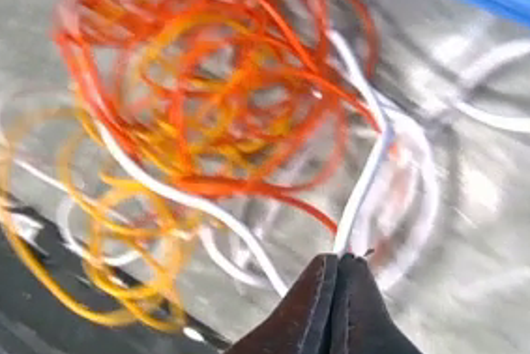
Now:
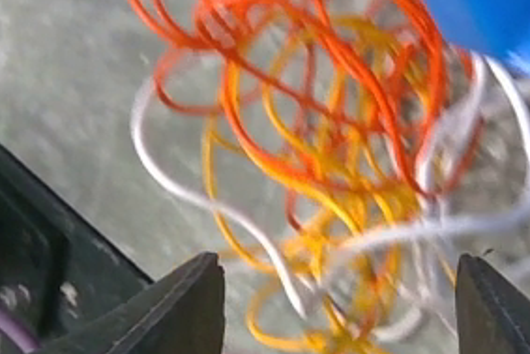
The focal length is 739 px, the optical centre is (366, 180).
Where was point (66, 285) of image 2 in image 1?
out of view
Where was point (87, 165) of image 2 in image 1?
out of view
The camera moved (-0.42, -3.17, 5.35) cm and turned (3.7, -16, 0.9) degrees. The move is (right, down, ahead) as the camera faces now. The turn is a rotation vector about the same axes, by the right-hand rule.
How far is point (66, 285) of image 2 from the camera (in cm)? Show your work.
In image 1: out of view, so can't triangulate
Estimated depth ≈ 33.6 cm
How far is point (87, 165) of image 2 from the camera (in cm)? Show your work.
In image 1: out of view, so can't triangulate
Estimated depth ≈ 32.2 cm
